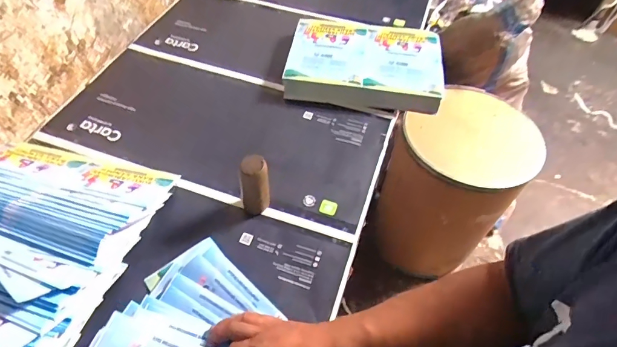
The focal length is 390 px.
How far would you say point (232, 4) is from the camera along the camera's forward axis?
1.040 m

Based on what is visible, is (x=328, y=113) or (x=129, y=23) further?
(x=129, y=23)

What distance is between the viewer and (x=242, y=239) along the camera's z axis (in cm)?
58.6

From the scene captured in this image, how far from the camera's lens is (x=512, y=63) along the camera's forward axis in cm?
117.1

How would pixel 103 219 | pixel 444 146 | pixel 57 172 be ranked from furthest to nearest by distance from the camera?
1. pixel 444 146
2. pixel 57 172
3. pixel 103 219

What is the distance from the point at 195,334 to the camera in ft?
1.556

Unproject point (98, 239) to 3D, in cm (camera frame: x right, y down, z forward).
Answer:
(-27.4, 8.7, 50.4)

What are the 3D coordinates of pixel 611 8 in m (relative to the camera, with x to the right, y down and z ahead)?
(1.701, -0.930, 2.168)

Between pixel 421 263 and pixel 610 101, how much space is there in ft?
4.915

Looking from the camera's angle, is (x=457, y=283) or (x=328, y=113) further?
(x=328, y=113)

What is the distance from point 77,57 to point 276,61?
1.392 ft

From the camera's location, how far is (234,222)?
0.603 m

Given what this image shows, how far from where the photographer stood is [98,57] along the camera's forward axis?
816 mm

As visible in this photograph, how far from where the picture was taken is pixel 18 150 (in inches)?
25.29

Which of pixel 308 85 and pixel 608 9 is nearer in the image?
pixel 308 85

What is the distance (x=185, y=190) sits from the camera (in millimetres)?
633

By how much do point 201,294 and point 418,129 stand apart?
2.493 ft

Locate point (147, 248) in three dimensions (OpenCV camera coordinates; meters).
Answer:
(-0.241, 0.113, 0.578)

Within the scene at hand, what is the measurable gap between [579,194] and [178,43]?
1.690m

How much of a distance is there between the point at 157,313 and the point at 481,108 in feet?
3.177

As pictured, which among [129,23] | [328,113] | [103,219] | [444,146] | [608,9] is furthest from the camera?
[608,9]

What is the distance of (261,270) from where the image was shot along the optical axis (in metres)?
0.558

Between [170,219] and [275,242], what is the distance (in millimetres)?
174
